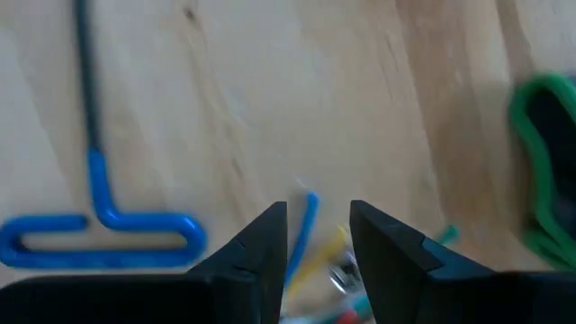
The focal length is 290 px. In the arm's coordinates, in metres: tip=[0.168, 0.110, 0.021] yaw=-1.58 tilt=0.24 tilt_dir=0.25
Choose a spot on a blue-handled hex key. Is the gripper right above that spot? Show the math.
Blue-handled hex key: at (19, 256)
Going straight down, the gripper lands at: (320, 193)
Offset right in the picture: about -0.149 m
Offset up in the picture: about -0.031 m
Picture right, in the arm's axes = (cos(yaw), sin(yaw)) = (cos(-1.58), sin(-1.58)) = (-0.009, -1.000)
Picture up, in the arm's axes = (-sin(yaw), cos(yaw)) = (1.000, -0.009)
Move = offset right * picture right + offset up * picture up = -0.149 * (-0.009, -1.000) + (-0.031) * (1.000, -0.009) = (-0.030, 0.149) m
Target = tip + move = (0.168, 0.110) + (-0.030, 0.149) = (0.138, 0.259) m
Length of the move = sqrt((-0.030)^2 + 0.149^2) = 0.152 m
Lined up (within 0.02 m)? 0.152 >= 0.02, so no
